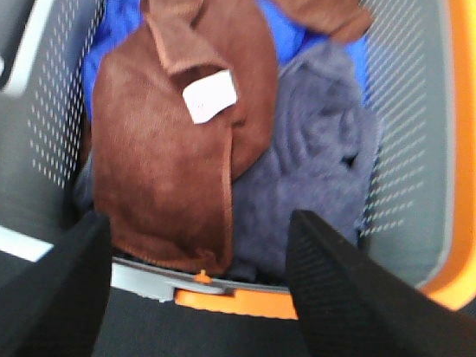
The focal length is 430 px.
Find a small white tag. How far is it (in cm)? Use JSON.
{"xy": [209, 97], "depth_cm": 29.0}
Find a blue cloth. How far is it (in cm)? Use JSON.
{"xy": [117, 23], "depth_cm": 37.5}
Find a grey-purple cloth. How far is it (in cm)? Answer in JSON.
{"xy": [311, 166], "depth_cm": 31.9}
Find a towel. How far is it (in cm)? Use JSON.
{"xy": [174, 140], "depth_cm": 30.2}
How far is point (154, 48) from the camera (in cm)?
33.2
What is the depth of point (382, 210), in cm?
30.4
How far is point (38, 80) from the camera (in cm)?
28.6
